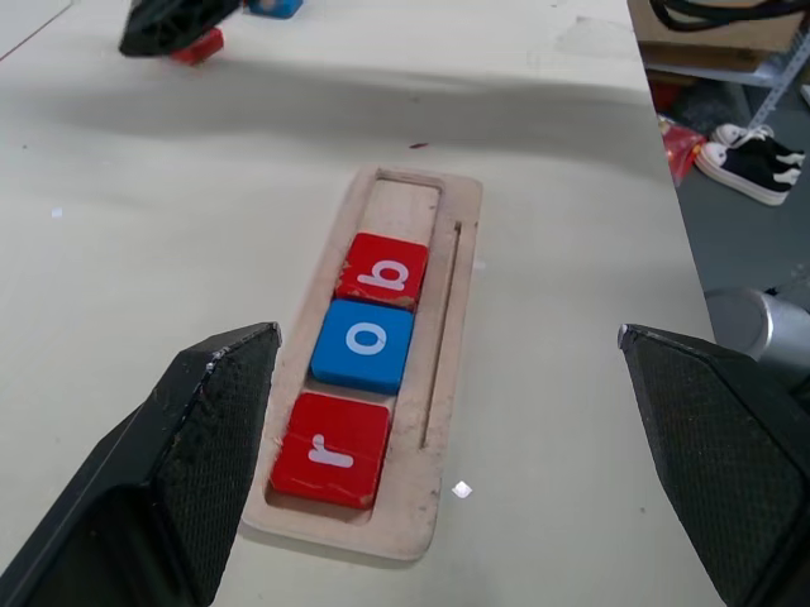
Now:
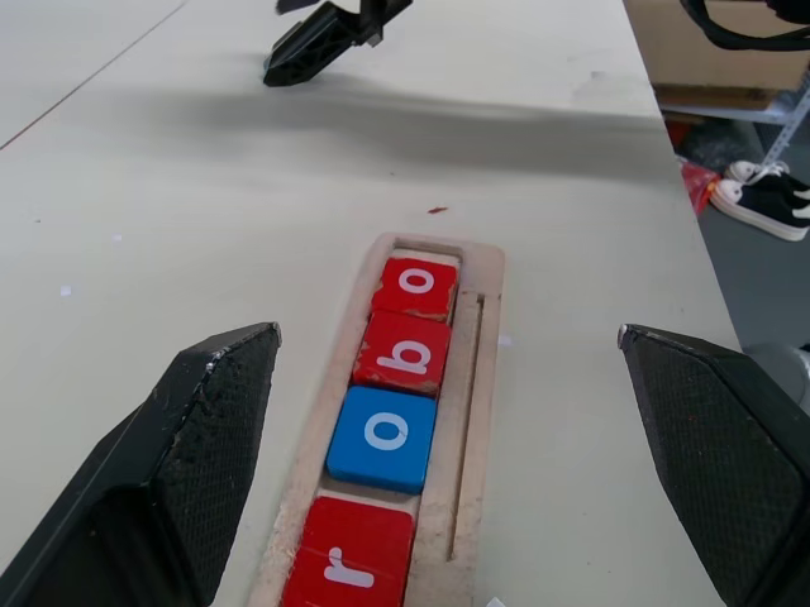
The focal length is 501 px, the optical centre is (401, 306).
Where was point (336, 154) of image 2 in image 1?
[321, 91]
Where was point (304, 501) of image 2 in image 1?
[290, 398]
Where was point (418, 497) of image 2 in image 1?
[395, 395]
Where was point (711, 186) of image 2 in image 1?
[697, 148]
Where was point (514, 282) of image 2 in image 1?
[490, 213]
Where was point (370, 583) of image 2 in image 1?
[349, 464]
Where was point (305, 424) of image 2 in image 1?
[291, 334]
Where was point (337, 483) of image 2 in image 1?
[320, 383]
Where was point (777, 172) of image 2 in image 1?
[762, 136]
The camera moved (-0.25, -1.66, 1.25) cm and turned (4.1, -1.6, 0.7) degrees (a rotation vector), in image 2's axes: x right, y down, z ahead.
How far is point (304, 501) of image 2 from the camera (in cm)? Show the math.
Same point in image 1: (290, 398)
Lens distortion: small
With the camera's turn undone = (290, 398) rotated by (-4.1, 1.6, -0.7) degrees = (304, 436)
Parallax in y = 436 - 501 = -65 px
Pixels from centre = 436 - 306 = 130 px
Depth = (focal length * move down - pixels from centre * move ahead) / parallax = (501 * (-1.66) - 130 * 1.25) / (-65) = (-831.66 - 162.5) / (-65) = -994.16 / (-65) = 15.3 cm
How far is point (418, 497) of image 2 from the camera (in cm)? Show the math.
Same point in image 1: (395, 395)
Lens distortion: small
With the camera's turn undone = (395, 395) rotated by (-4.1, 1.6, -0.7) degrees = (410, 433)
Parallax in y = 433 - 497 = -64 px
Pixels from centre = 433 - 306 = 127 px
Depth = (focal length * move down - pixels from centre * move ahead) / parallax = (501 * (-1.66) - 127 * 1.25) / (-64) = (-831.66 - 158.75) / (-64) = -990.41 / (-64) = 15.5 cm
